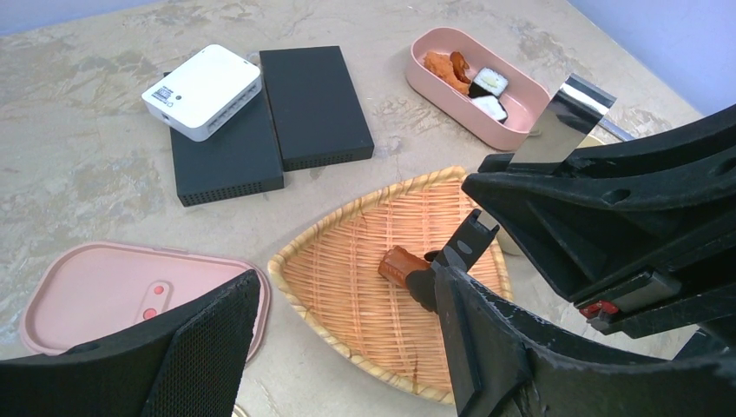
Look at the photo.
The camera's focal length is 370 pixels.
To back away from the pink lid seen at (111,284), should the gripper move toward the right or left side of the image?
Right

For the slowest grab of the pink lid, should the gripper parked at the left or right edge of the picture be used?
Right

Is the right half of the image free of the pink box seen at (525,99)?
No

To make the centring error on the pink box seen at (525,99) worse, should the camera be rotated right or left?
Left

